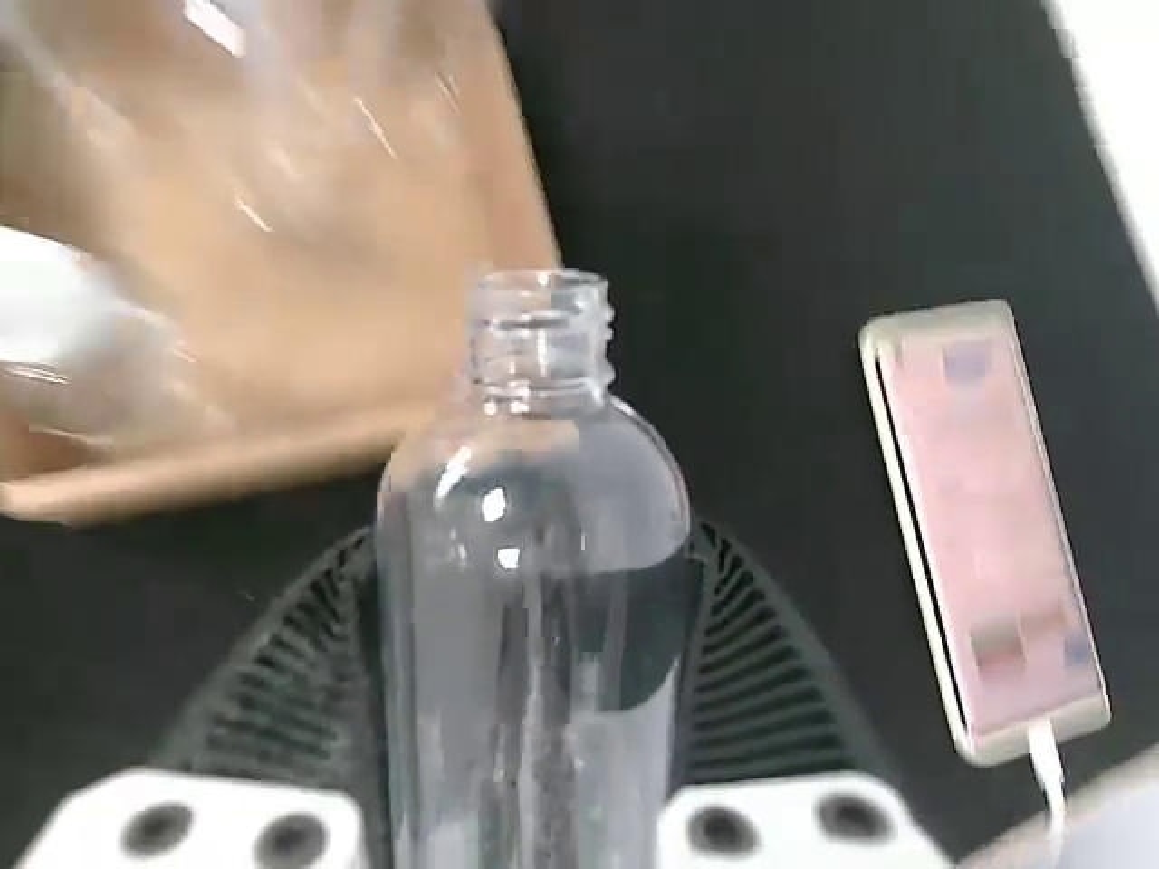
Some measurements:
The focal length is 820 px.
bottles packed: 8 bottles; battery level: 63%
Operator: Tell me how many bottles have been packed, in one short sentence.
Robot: 8 bottles have been packed.
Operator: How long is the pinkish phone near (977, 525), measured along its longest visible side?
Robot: 6.6 in
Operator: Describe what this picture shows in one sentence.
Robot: A gripper holds a clear, uncapped bottle over a dark surface, with a blurry brown box holding clear items on the left and a phone with a pink screen plugged into a white cable on the right.
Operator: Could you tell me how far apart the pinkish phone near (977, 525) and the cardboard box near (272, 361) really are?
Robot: 10.7 in
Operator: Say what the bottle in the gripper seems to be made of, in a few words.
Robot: Clear, see-through plastic
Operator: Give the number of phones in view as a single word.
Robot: One
